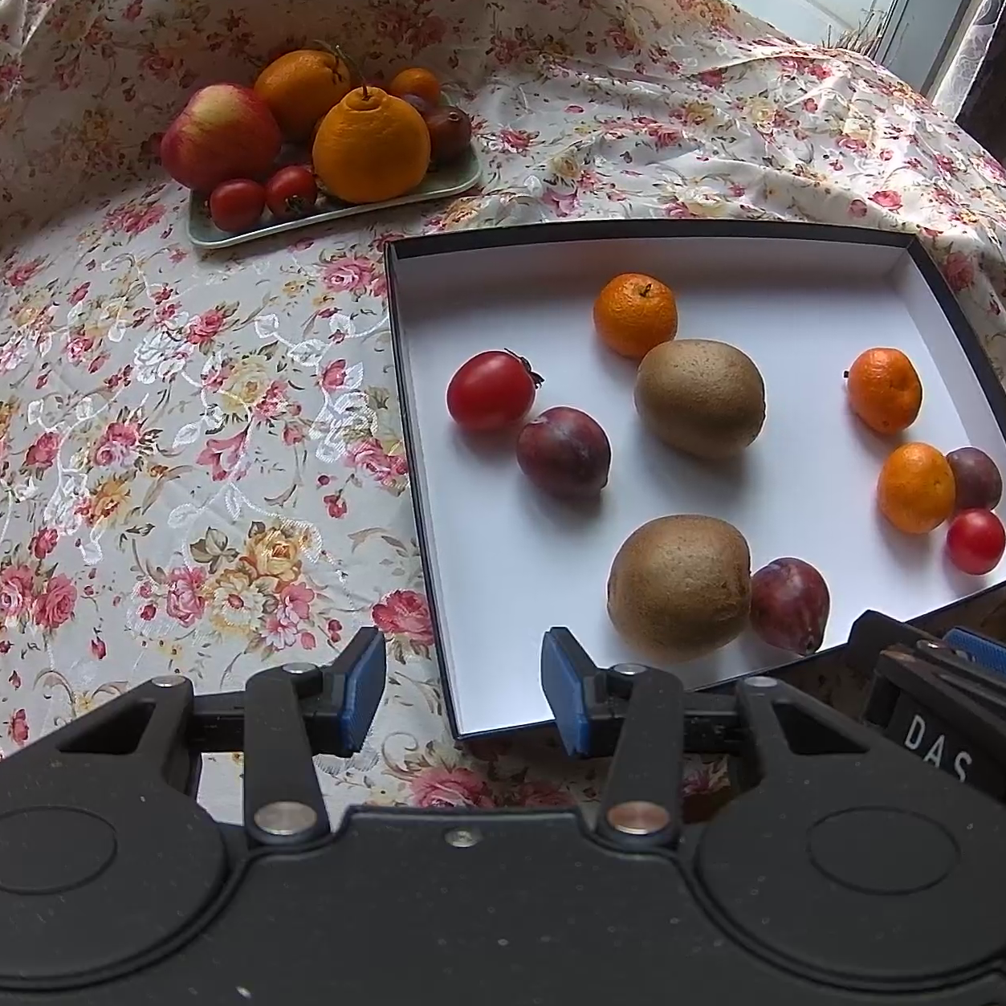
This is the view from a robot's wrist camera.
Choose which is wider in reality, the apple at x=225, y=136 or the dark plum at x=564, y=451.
apple
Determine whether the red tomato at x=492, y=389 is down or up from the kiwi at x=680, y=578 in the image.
up
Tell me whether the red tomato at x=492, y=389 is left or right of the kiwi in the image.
left
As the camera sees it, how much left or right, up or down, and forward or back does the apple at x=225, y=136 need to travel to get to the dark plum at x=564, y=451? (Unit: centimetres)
right 17.5 / down 19.1 / back 5.4
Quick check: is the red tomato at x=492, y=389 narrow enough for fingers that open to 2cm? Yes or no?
No.
